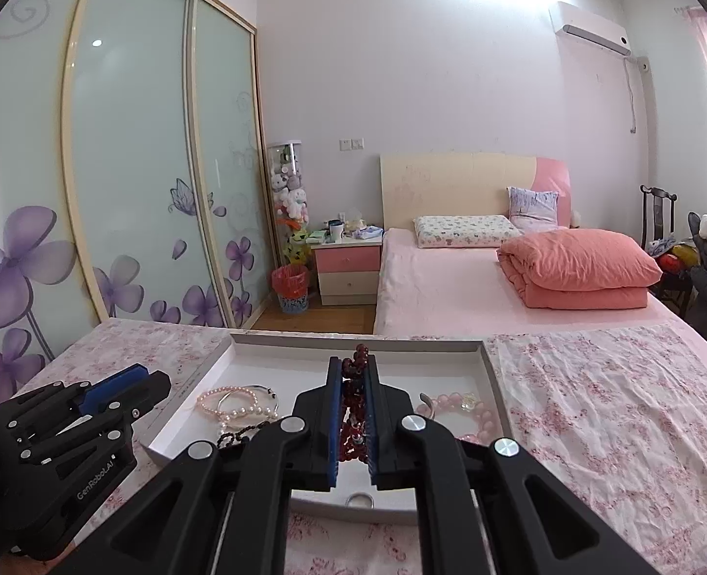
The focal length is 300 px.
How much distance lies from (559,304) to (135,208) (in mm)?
1741

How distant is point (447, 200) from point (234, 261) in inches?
58.88

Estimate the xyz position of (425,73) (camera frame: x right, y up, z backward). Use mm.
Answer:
(520, 1541, -1730)

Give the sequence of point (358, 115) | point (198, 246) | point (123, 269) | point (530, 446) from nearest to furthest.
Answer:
point (530, 446) → point (123, 269) → point (198, 246) → point (358, 115)

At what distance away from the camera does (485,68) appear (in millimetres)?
1628

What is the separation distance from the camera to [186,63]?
3.558 ft

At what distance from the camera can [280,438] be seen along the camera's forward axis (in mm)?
70

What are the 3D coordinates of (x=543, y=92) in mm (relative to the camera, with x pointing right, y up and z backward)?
(1466, 1502, -1609)

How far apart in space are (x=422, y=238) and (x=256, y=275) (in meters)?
1.163

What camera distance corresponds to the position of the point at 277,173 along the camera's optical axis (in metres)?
1.971

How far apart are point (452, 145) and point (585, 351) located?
6.536ft

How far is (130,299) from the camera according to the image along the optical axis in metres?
0.969

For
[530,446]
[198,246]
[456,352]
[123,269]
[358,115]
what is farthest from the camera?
[358,115]

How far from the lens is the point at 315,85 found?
73.41 inches

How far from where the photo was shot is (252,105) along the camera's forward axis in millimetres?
1873

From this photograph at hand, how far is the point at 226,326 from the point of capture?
1683 mm

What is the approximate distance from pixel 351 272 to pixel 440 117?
1.294 meters

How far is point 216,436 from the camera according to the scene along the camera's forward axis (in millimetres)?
256

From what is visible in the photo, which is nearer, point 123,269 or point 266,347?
point 266,347

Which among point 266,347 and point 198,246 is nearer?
point 266,347

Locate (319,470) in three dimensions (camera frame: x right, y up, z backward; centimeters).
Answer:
(-0.8, -4.4, -6.3)

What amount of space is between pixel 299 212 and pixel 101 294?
1488mm
